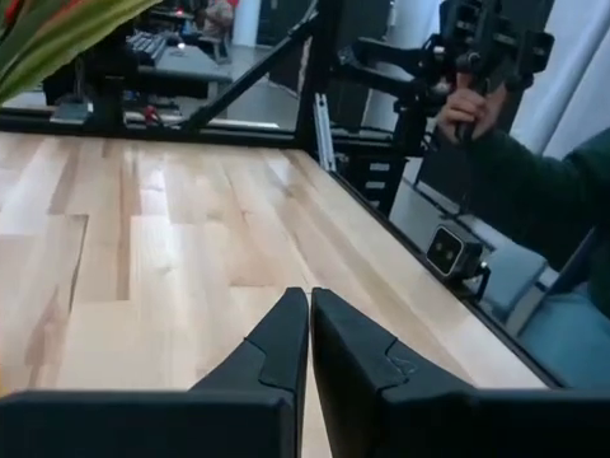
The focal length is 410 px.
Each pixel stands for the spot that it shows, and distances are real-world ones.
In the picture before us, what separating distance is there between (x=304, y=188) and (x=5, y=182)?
39.3 centimetres

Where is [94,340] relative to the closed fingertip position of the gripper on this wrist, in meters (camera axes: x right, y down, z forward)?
(-0.155, 0.061, 0.178)

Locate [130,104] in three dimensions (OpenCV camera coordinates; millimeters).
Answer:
(-321, -228, 730)

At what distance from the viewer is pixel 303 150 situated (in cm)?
80.0

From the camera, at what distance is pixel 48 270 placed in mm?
345

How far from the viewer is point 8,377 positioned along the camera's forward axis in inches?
9.72

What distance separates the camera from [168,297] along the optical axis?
34.8 cm

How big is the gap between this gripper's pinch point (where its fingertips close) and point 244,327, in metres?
0.238

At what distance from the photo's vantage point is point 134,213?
0.463 metres

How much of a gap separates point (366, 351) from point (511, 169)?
0.604m

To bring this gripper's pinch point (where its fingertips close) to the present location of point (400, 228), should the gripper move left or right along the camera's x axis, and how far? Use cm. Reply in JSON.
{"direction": "right", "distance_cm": 12.5}

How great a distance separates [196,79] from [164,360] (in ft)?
2.913

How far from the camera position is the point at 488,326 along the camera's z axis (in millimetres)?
407

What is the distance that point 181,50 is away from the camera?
4.164 ft

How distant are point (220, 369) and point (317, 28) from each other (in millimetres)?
736

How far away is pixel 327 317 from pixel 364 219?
48.8 cm

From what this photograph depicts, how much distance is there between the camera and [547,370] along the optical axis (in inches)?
14.28

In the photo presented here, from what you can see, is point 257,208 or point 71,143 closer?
point 257,208

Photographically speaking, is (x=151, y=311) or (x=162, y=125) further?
(x=162, y=125)

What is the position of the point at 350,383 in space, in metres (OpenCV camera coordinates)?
(0.007, 0.026, 0.070)

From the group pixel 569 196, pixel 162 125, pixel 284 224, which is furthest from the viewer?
pixel 162 125

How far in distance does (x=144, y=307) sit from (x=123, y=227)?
13.6 cm

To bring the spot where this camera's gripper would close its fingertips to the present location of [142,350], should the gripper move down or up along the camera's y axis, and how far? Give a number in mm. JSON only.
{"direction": "down", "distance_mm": 69}

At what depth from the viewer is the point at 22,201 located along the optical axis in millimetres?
435

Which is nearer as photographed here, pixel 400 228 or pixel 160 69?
pixel 400 228

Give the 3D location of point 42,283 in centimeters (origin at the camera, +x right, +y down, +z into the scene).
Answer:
(-22.2, 4.6, 32.8)

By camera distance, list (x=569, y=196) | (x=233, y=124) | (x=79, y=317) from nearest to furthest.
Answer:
(x=79, y=317)
(x=569, y=196)
(x=233, y=124)
